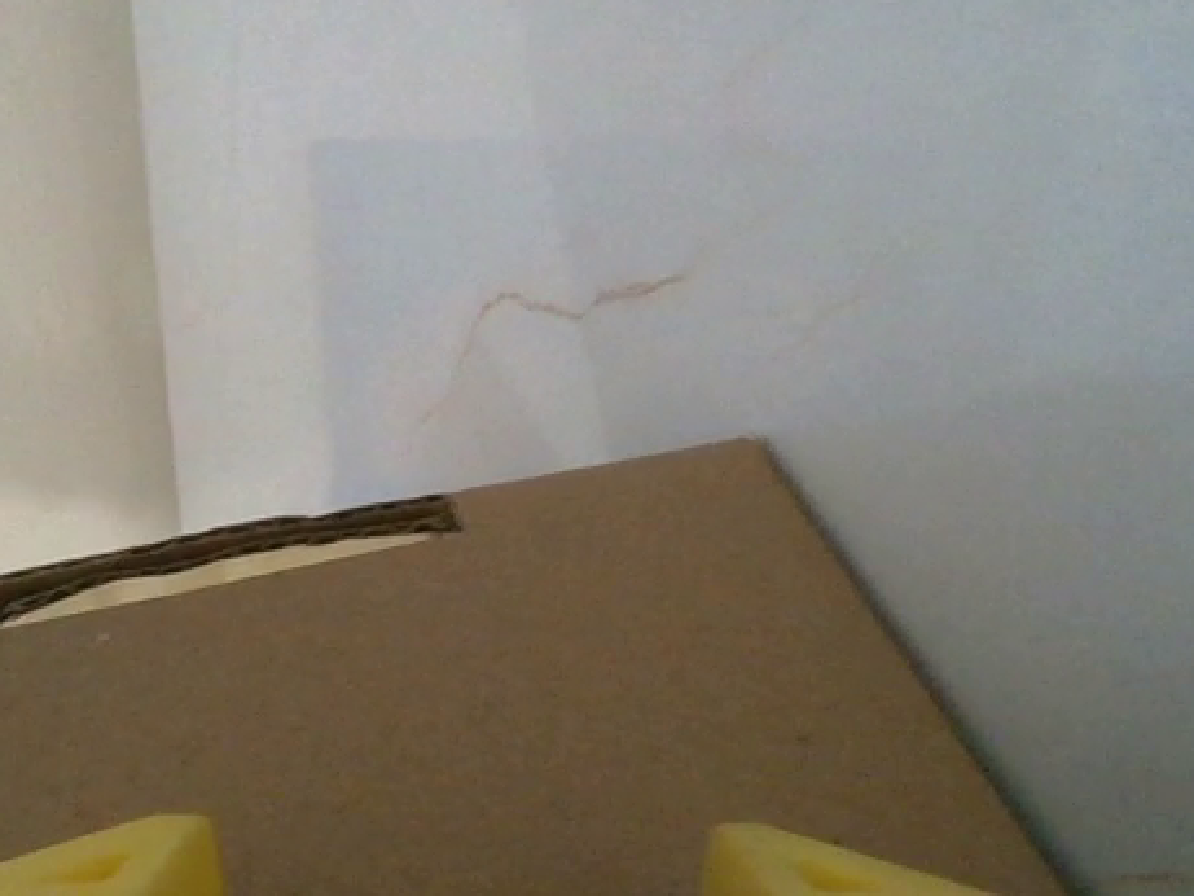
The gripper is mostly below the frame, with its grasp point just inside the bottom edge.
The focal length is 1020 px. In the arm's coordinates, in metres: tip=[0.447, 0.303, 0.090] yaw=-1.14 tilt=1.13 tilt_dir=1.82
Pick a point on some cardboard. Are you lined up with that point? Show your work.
Cardboard: at (464, 747)
Where the gripper would land if lowered vertically: (936, 720)
Offset right in the picture ≈ -0.022 m
Offset up in the picture ≈ -0.002 m
Picture right, in the arm's axes = (cos(yaw), sin(yaw)) = (cos(-1.14), sin(-1.14)) = (0.418, -0.909)
Picture up, in the arm's axes = (-sin(yaw), cos(yaw)) = (0.909, 0.418)
Move = offset right × picture right + offset up × picture up = -0.022 × (0.418, -0.909) + (-0.002) × (0.909, 0.418) = (-0.011, 0.019) m
New position = tip + move = (0.447, 0.303) + (-0.011, 0.019) = (0.436, 0.322) m
Length of the move = √((-0.011)² + 0.019²) = 0.022 m
Lined up (within 0.02 m)? 0.022 ≥ 0.02, so no
